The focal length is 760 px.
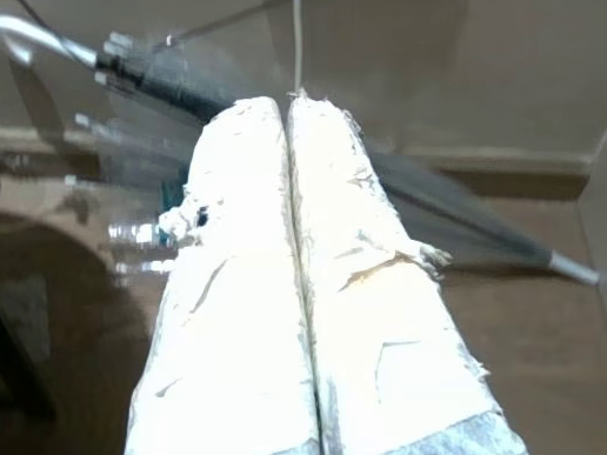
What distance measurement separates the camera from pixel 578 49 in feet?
2.645

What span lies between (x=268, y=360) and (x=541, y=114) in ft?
2.860

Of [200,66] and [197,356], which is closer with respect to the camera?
[197,356]

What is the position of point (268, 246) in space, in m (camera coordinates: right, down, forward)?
(-0.004, 0.002, 0.087)

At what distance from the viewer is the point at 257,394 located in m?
0.072

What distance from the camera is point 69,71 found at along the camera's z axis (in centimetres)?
80.3

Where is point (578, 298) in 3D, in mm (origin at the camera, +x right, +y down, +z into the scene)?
(316, 80, 933)

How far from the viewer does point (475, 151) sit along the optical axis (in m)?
0.950

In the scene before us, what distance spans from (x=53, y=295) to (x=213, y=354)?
853 millimetres

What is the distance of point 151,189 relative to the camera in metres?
0.810

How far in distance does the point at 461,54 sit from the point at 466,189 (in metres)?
0.228

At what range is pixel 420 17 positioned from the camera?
0.766 metres

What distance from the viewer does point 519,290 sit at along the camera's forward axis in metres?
0.930

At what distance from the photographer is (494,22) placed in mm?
773

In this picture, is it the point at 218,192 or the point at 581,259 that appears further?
the point at 581,259

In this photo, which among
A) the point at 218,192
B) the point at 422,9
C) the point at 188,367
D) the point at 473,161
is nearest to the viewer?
the point at 188,367

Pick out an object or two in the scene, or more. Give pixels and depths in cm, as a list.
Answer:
- umbrella (468, 206): 89.0 cm

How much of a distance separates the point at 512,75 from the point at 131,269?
0.467 m
